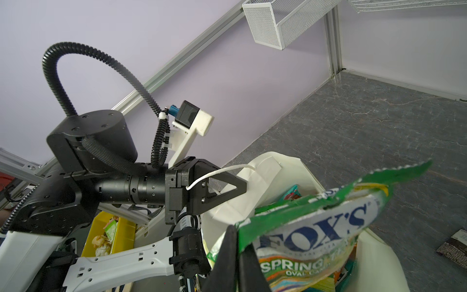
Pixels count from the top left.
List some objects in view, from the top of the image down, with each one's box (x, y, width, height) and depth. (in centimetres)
- white mesh basket: [242, 0, 99, 50], 37.1 cm
- yellow plastic bin: [81, 211, 55, 46], 64.3 cm

